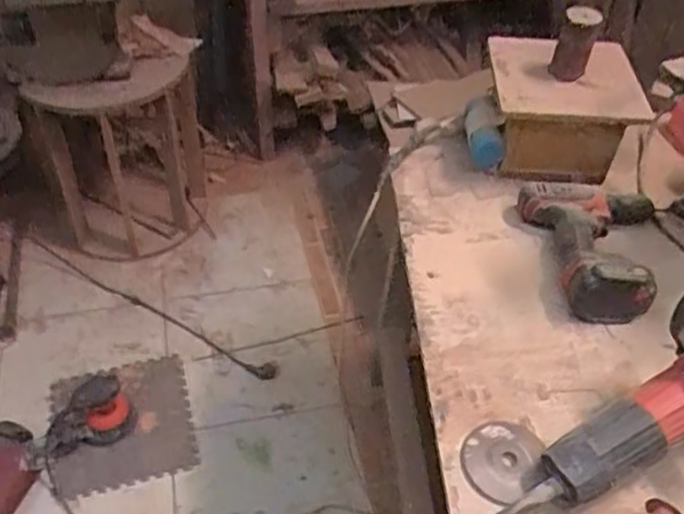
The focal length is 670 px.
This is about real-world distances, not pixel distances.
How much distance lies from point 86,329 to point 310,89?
2.827ft

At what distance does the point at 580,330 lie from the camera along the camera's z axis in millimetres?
804

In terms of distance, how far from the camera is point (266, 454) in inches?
56.07

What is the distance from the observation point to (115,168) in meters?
1.704

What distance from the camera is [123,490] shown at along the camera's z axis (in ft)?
4.376

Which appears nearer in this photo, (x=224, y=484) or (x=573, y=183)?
(x=573, y=183)

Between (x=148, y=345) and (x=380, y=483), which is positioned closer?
(x=380, y=483)

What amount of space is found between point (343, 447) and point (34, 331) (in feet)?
2.639

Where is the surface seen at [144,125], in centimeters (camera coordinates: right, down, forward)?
(-60.4, -40.0, 201.7)

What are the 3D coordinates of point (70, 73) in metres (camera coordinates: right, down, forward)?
(-0.693, -0.467, 1.674)

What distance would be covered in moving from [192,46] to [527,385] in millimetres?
1235

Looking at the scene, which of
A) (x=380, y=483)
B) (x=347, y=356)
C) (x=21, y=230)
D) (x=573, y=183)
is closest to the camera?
(x=573, y=183)

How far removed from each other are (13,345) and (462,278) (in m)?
1.199

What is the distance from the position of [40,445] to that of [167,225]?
71.4cm

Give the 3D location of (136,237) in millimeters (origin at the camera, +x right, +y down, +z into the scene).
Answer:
(-594, -57, 1908)

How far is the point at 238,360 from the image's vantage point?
157.8cm

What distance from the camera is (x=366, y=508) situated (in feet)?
4.358

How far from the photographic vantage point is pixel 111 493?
1324 millimetres

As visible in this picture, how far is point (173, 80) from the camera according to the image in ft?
5.231

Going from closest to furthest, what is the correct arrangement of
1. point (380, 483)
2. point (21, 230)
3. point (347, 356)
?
point (380, 483), point (347, 356), point (21, 230)

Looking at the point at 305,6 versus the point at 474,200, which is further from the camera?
the point at 305,6

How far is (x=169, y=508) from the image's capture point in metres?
1.326

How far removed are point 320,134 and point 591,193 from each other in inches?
51.72
